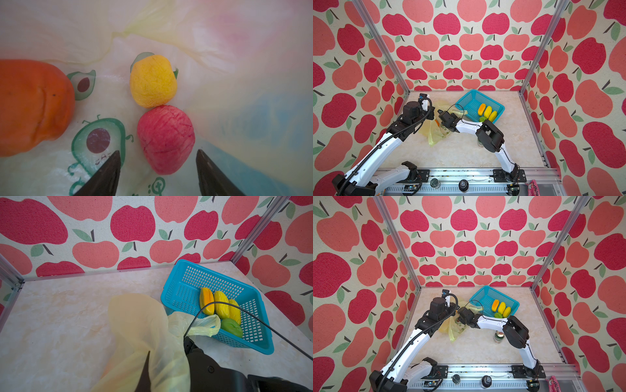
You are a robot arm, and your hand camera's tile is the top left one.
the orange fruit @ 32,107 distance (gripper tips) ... 10.4 cm
